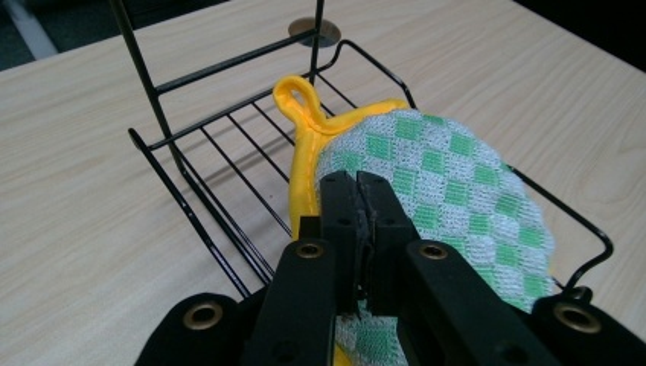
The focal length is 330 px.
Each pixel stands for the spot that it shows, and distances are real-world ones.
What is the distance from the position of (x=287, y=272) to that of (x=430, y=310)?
2.8cm

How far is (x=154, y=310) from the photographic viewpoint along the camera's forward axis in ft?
0.54

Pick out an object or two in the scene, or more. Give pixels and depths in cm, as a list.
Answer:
- green-checked cloth (448, 189): 13.0 cm

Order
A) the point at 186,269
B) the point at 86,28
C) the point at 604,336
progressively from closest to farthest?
the point at 604,336 < the point at 186,269 < the point at 86,28

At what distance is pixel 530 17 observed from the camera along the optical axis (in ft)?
1.22

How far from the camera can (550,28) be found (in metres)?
0.36

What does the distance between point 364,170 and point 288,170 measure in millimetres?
102

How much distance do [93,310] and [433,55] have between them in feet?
1.04

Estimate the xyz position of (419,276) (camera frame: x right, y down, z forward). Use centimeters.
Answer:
(1.9, 1.8, 6.5)

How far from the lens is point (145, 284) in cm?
17.1

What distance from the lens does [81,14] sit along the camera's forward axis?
1.29 metres

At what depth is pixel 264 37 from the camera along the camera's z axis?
0.969 feet

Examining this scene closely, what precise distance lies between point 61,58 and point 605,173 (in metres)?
0.43

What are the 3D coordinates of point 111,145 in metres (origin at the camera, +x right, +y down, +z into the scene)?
(-0.138, -0.025, 0.215)

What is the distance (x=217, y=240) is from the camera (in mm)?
188

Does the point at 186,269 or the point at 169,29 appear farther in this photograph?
the point at 169,29

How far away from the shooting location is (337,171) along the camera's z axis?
0.394ft

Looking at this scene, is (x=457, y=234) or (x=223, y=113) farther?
(x=223, y=113)
